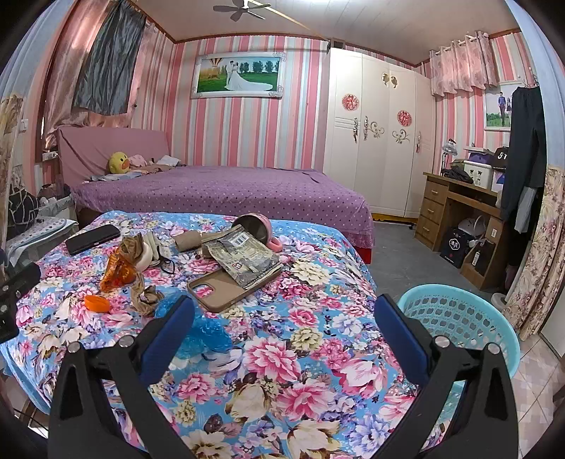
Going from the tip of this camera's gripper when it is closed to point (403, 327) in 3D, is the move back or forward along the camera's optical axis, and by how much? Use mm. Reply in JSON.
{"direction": "back", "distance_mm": 55}

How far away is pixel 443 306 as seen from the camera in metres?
0.322

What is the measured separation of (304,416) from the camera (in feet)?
0.465

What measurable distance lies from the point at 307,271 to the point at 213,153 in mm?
2965

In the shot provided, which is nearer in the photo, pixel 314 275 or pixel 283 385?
pixel 283 385

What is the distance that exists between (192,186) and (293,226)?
0.884 meters

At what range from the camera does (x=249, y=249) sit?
0.383 meters

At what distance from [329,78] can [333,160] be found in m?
1.019

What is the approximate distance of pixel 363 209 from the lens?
111.3cm

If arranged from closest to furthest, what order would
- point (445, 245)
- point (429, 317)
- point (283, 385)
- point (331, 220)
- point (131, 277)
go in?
point (283, 385), point (131, 277), point (429, 317), point (331, 220), point (445, 245)

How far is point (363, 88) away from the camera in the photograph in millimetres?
2064

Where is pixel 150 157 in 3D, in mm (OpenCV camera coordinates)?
(-1699, -957, 2301)

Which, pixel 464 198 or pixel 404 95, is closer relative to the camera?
pixel 464 198

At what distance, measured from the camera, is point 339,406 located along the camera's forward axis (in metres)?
0.148

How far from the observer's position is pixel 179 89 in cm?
247.9

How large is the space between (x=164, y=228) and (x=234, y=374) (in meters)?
0.422

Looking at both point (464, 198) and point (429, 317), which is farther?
point (464, 198)

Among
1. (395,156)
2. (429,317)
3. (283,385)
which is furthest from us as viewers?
(395,156)

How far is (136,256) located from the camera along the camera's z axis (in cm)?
29.9

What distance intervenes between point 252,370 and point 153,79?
11.240ft

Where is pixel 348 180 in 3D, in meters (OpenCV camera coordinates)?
(0.773, -0.604, 2.439)

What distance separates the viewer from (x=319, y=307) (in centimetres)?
28.3

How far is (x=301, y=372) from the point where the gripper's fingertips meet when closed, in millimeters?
124

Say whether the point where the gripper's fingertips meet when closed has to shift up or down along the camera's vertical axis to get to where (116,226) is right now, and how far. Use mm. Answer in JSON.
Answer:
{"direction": "up", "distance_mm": 51}

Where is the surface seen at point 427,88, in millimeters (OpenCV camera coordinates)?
(1993, -1975, 2010)

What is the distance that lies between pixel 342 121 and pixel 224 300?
2.476 metres

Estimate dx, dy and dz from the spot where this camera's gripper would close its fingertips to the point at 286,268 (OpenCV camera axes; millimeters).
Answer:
(5, 27, 244)
